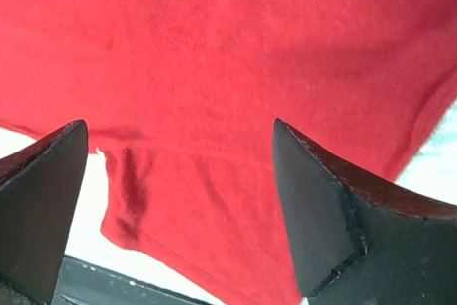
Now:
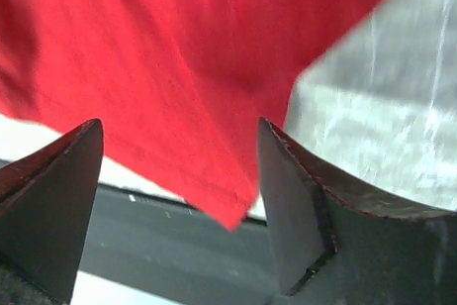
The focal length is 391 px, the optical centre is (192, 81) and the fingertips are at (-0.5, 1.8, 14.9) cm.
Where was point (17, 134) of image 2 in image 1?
[131, 260]
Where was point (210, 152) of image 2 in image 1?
[259, 284]
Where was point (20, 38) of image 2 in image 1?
[138, 204]
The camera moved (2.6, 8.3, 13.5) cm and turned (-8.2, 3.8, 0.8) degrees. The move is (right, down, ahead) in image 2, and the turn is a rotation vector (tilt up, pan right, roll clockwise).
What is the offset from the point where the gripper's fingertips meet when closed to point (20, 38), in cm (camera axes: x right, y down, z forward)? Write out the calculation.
Match in image 1: (138, 204)
Lens distortion: small
Corrected for the turn = (138, 204) rotated by (8.2, -3.8, -0.8) degrees = (115, 147)
Disparity in y = 147 - 38 = 109 px
Pixels from centre = 147 - 81 = 66 px
Depth = (focal length * move down - pixels from centre * move ahead) / disparity = (391 * 8.3 - 66 * 13.5) / 109 = (3245.3 - 891) / 109 = 2354.3 / 109 = 21.6 cm
Right of the camera = (x - centre x) * depth / focal length = (20 - 192) * 21.6 / 391 = -9.5 cm
Down from the camera = (y - centre y) * depth / focal length = (38 - 81) * 21.6 / 391 = -2.4 cm
From the fingertips = (right, down, depth) - fingertips = (-9.5, -2.4, 21.6) - (-0.5, 1.8, 14.9) = (-9.0, -4.2, 6.7) cm
Would the fingertips close on that exact spot? no
